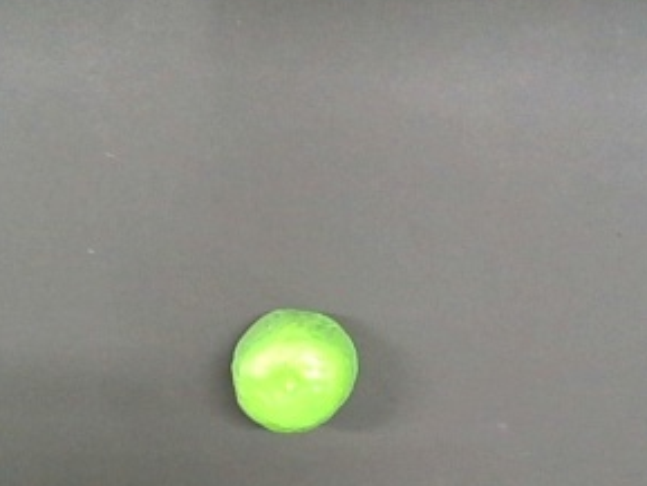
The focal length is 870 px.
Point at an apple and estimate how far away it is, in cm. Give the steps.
Position in the image: (294, 370)
Opposite edges: (231, 371), (359, 371)
Apparent size = 359 - 231 = 128 px
Physical size ≈ 7.5 cm
Depth = focal length * physical size / apparent size = 870 * 7.5 / 128 = 51.0 cm
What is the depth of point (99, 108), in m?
0.547
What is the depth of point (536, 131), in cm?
54.6
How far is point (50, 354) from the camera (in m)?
0.571
